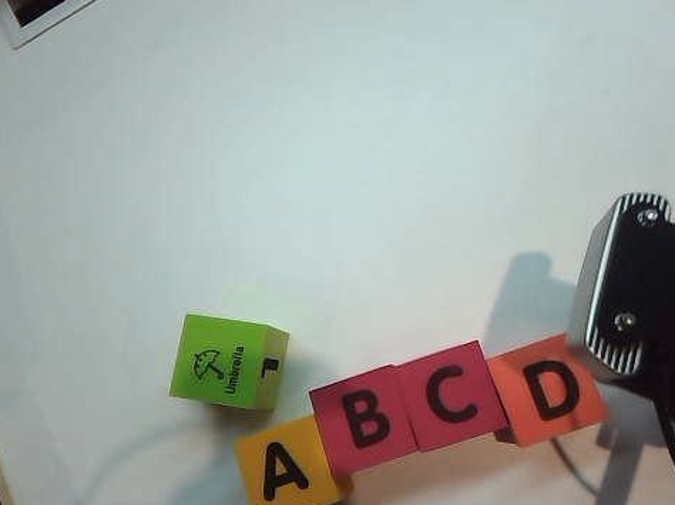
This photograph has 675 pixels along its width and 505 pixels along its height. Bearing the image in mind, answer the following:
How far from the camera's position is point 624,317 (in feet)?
0.79

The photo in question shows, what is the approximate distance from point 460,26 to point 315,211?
0.542ft

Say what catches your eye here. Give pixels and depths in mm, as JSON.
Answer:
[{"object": "lime-green cube", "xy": [229, 362], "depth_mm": 383}]

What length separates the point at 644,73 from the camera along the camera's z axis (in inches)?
16.69

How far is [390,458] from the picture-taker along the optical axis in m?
0.34

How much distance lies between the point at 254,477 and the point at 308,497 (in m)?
0.03

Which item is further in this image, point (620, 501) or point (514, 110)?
point (514, 110)

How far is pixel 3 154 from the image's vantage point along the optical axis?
510 mm

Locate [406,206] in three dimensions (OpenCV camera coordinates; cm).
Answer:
(4.7, -3.1, 43.6)

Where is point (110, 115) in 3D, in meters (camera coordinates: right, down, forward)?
(-0.169, -0.101, 0.499)

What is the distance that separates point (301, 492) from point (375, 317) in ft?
0.40

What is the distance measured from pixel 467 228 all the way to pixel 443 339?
75 millimetres

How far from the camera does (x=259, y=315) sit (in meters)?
0.44

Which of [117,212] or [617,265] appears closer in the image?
[617,265]

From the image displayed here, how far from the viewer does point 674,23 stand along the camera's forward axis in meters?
0.43

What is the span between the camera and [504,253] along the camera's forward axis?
415mm

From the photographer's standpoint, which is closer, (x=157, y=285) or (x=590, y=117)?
(x=590, y=117)

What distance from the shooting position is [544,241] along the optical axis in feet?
1.35
